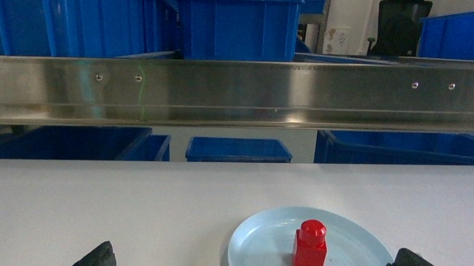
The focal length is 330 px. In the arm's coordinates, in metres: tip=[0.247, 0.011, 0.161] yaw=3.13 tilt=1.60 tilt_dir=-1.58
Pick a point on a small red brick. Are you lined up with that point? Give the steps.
Small red brick: at (308, 248)
Spot straight below the gripper: below the image
Error right in the image ~ 0.081 m
Error up in the image ~ 0.193 m
Image right, in the arm's axes = (cos(yaw), sin(yaw)) = (cos(3.13), sin(3.13)) = (-1.000, 0.012)
Image up, in the arm's axes = (-sin(yaw), cos(yaw)) = (-0.012, -1.000)
Move = error right * image right + error up * image up = 0.081 * (-1.000, 0.012) + 0.193 * (-0.012, -1.000) = (-0.083, -0.192) m
Goal = tip + move = (0.247, 0.011) + (-0.083, -0.192) = (0.164, -0.181) m
Distance to move = sqrt((-0.083)**2 + (-0.192)**2) = 0.209 m
Lined up (within 0.02 m)? 0.209 >= 0.02, so no
